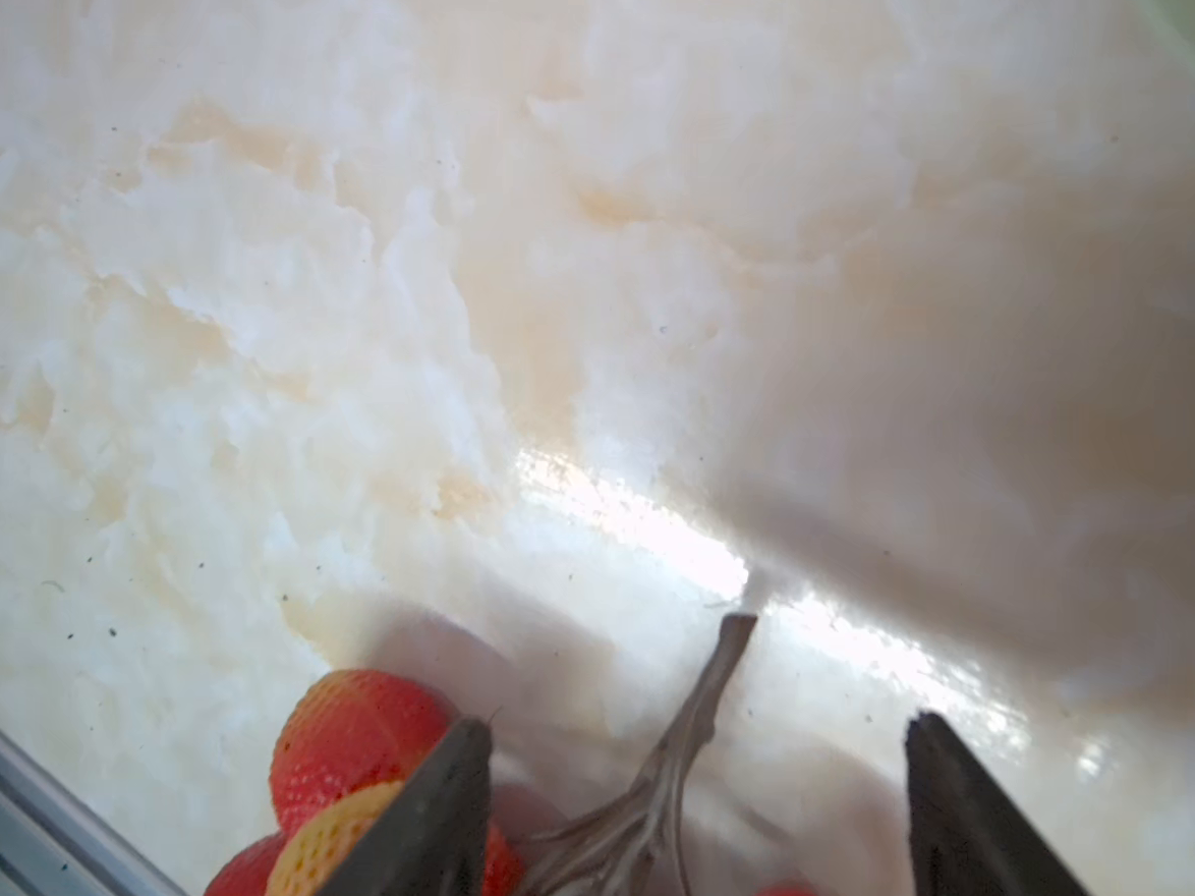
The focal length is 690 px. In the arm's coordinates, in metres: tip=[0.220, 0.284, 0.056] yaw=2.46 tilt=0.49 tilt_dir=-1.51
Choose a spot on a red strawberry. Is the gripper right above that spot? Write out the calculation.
Red strawberry: pixel (368, 722)
Spot straight below the gripper: (763, 602)
Offset right in the image ~ -0.079 m
Offset up in the image ~ -0.025 m
Image right, in the arm's axes = (cos(yaw), sin(yaw)) = (cos(2.46), sin(2.46)) = (-0.777, 0.630)
Image up, in the arm's axes = (-sin(yaw), cos(yaw)) = (-0.630, -0.777)
Move = offset right * image right + offset up * image up = -0.079 * (-0.777, 0.630) + (-0.025) * (-0.630, -0.777) = (0.077, -0.030) m
Goal = tip + move = (0.220, 0.284) + (0.077, -0.030) = (0.297, 0.254) m
Distance to move = sqrt(0.077**2 + (-0.030)**2) = 0.083 m
Lined up (within 0.02 m)? 0.083 >= 0.02, so no
